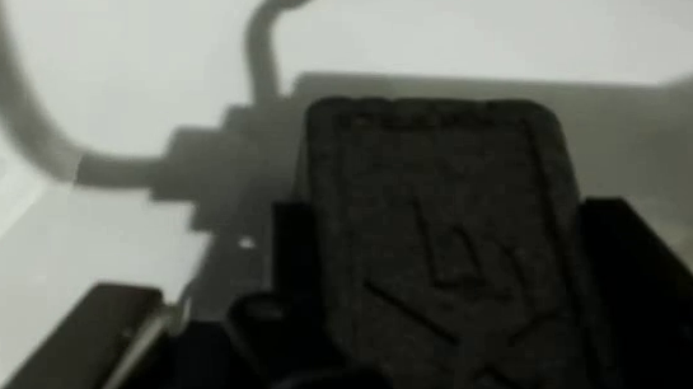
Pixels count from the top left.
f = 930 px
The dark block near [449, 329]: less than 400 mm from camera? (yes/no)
Yes.
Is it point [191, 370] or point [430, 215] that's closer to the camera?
Point [191, 370].
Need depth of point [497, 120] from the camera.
185 mm.
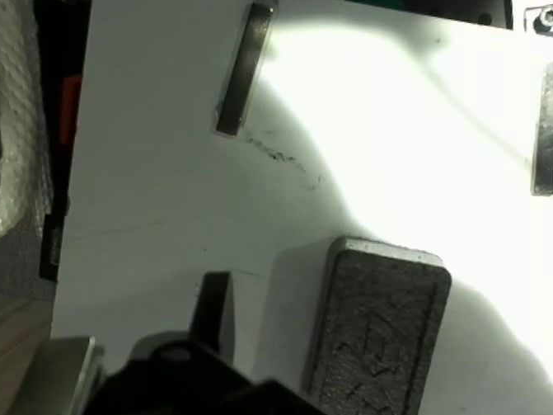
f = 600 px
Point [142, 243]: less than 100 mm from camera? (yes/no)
No.
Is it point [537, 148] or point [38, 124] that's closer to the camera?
Point [537, 148].
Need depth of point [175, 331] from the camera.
296 mm.
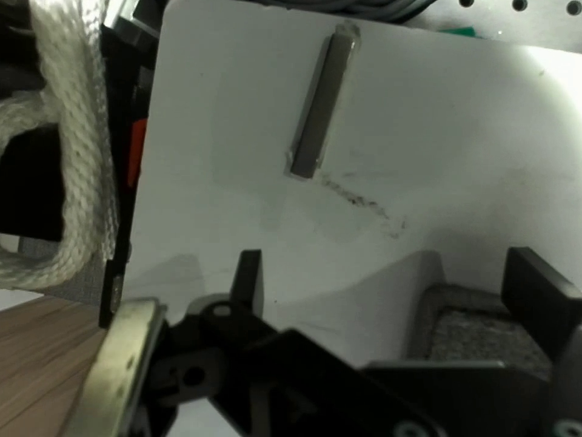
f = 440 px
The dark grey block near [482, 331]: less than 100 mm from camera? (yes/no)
No.
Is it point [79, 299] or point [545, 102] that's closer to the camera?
Point [545, 102].
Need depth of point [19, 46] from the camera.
261 mm.
